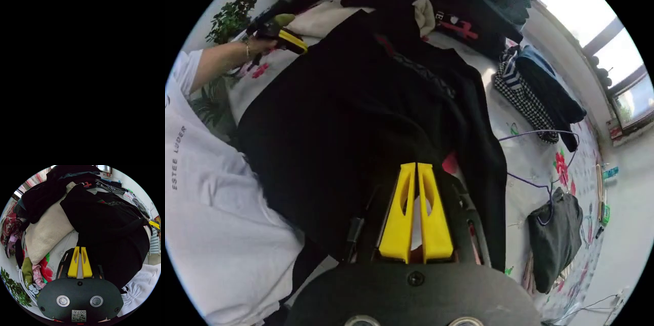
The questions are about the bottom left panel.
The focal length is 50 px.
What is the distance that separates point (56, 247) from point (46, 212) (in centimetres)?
24.3

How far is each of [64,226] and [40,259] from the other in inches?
8.82

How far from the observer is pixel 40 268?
0.23m

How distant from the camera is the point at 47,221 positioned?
0.662 feet

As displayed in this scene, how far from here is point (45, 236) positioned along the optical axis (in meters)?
0.20

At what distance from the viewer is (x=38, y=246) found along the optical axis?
0.20 meters

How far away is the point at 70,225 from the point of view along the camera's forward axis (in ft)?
0.65

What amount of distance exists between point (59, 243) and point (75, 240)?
0.08 metres

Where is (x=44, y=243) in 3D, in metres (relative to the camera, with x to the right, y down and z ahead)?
(-0.185, -0.018, 0.198)

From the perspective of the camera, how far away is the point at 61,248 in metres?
0.22

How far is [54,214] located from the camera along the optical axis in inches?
7.90

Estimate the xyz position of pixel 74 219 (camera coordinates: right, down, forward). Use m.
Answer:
(-0.027, -0.119, 0.184)

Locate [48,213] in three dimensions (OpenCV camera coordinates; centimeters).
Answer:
(-20.0, -20.8, 20.3)

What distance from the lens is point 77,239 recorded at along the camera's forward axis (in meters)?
0.21

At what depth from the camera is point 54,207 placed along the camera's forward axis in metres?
0.20

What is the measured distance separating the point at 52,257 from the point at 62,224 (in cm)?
17.6

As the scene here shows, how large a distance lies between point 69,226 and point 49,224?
11.2 cm

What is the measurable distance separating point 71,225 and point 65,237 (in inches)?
2.51
